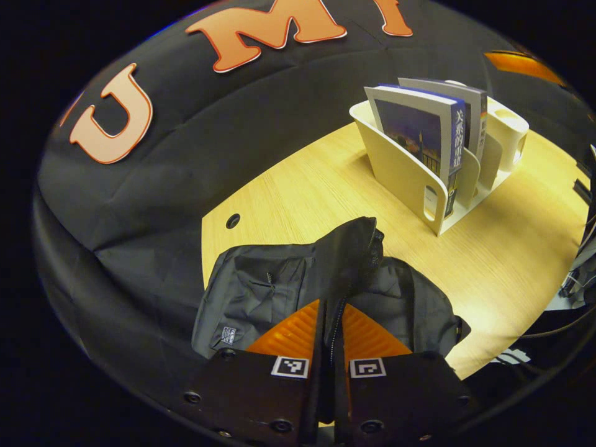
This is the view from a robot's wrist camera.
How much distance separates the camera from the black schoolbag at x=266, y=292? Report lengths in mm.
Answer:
About 333 mm.
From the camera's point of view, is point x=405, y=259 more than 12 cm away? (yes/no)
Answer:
Yes.
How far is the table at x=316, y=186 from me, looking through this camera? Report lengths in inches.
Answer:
About 20.7 in.
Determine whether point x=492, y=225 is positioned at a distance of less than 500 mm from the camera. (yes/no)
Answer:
Yes.
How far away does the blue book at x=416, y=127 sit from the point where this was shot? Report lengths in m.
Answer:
About 0.218 m.
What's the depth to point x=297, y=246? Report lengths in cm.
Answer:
About 38.7 cm.
